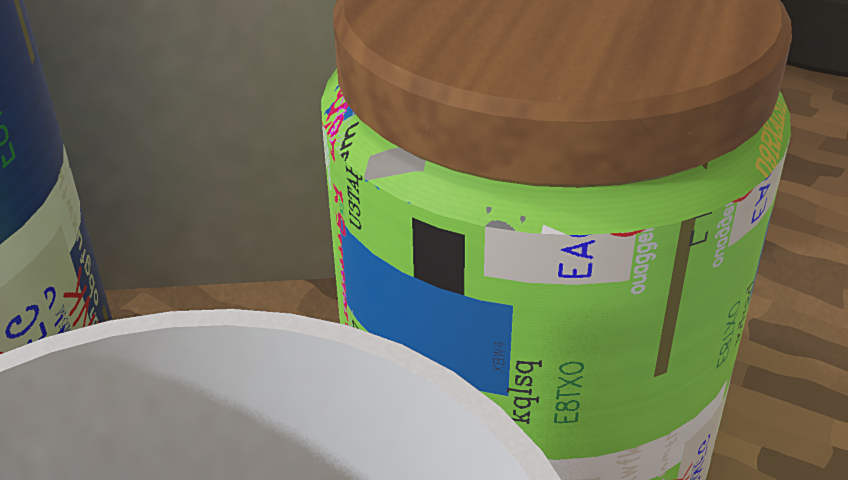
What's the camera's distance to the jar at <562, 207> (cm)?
Roughly 15.2 centimeters.
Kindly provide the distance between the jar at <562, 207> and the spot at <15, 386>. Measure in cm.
Close to 8.1 centimeters.
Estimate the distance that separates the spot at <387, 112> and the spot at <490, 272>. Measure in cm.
Just about 3.0 centimeters.
